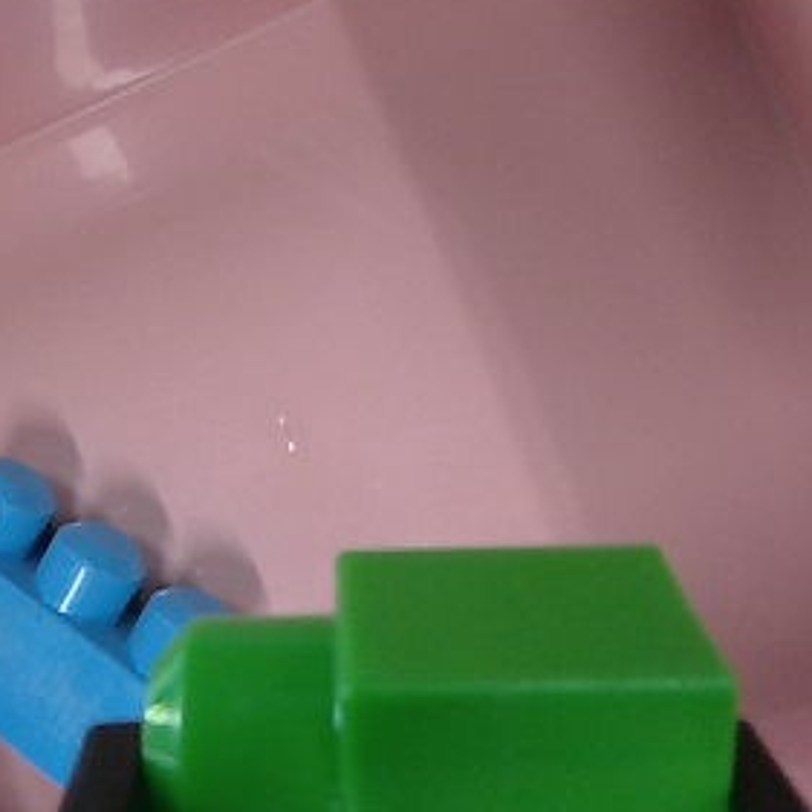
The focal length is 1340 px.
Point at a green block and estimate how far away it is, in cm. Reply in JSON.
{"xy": [481, 764], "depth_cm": 13.0}
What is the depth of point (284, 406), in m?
0.373
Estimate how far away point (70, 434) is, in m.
0.390
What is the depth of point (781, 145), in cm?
33.9
